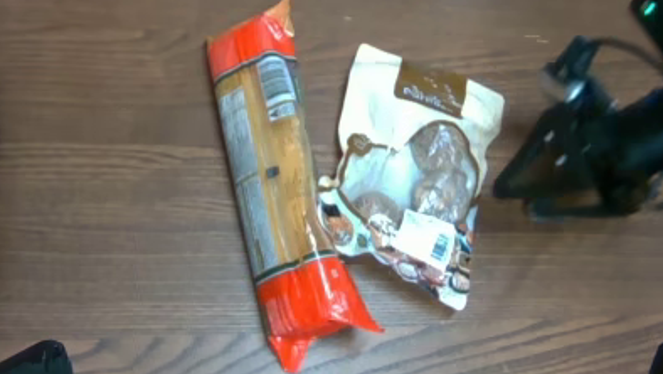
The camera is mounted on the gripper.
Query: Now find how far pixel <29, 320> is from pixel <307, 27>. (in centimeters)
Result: 35.4 centimeters
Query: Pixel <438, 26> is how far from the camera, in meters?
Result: 0.576 meters
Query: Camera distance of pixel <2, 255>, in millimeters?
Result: 423 millimeters
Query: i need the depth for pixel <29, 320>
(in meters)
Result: 0.408 meters
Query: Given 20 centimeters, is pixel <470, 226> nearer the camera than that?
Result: nope
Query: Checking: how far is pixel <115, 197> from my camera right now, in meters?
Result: 0.452 meters
